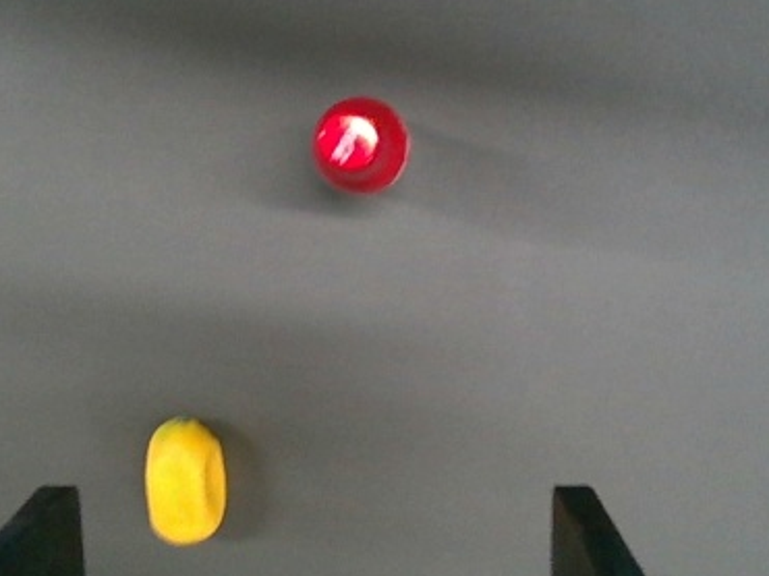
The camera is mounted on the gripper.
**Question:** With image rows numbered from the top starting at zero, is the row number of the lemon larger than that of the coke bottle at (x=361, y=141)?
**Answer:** yes

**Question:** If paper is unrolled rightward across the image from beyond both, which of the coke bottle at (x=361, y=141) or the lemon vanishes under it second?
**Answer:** the coke bottle

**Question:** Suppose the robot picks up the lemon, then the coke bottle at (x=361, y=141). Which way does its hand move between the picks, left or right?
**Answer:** right

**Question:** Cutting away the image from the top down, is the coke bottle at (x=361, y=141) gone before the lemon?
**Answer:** yes

